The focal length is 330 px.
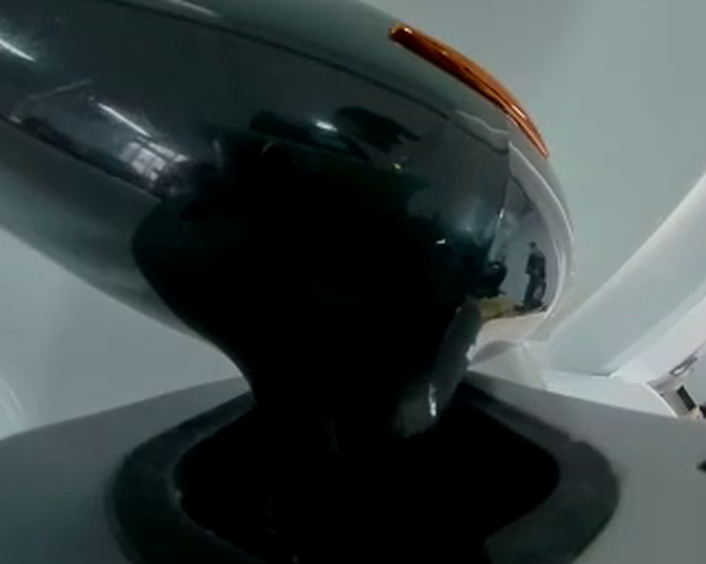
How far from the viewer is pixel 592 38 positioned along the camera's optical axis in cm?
26.7

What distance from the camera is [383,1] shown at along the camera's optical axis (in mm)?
223

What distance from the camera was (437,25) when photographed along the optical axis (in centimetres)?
24.6

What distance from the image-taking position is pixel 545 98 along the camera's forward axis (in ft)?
1.066

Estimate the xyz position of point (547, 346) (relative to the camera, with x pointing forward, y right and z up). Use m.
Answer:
(0.904, 0.558, -0.204)

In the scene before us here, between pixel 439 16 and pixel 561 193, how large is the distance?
0.352 metres

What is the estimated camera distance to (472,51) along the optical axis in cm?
27.2

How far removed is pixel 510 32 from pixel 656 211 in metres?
0.599

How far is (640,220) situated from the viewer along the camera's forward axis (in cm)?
57.8

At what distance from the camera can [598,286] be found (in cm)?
76.9

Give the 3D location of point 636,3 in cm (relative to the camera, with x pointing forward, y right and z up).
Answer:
(23.1, 34.1, 30.9)

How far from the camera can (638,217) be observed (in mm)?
568

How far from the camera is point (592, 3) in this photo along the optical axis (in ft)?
0.768

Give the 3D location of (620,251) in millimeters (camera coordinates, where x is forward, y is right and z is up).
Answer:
(657, 623, 46)
